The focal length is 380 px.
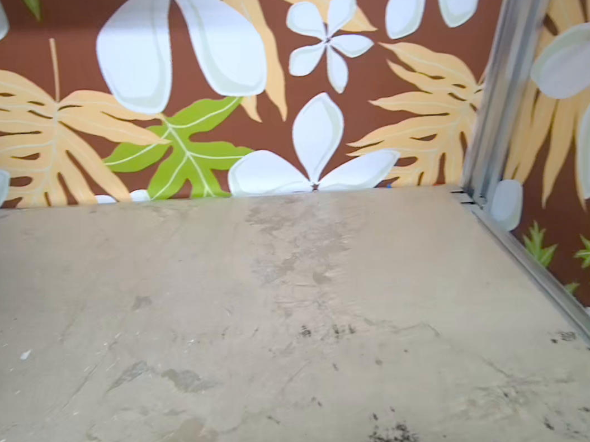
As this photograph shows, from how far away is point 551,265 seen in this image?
425 millimetres

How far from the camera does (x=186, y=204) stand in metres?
0.462

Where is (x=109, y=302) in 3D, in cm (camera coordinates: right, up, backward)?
(-16.0, -6.6, -31.7)

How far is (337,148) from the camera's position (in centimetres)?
51.1

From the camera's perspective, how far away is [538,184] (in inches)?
17.51

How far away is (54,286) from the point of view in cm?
33.5

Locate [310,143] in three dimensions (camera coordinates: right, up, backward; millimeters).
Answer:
(20, 93, -504)

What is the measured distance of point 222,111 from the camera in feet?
1.559

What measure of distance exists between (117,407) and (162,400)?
0.028 m

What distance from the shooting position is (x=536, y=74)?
450 mm

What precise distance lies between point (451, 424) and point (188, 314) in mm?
206

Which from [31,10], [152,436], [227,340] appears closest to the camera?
[152,436]

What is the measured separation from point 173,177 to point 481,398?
42.4cm

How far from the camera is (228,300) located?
12.52 inches

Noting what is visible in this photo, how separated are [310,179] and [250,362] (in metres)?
0.308

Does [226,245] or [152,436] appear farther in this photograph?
[226,245]

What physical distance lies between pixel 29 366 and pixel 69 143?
0.980 ft

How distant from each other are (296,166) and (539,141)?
288 millimetres

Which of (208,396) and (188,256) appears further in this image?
(188,256)

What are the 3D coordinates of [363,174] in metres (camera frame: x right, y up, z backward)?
(0.094, 0.058, -0.531)

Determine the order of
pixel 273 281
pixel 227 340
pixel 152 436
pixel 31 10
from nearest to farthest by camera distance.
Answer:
pixel 152 436 → pixel 227 340 → pixel 273 281 → pixel 31 10

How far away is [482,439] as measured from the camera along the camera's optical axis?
21.3 centimetres

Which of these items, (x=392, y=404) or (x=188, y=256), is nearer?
(x=392, y=404)
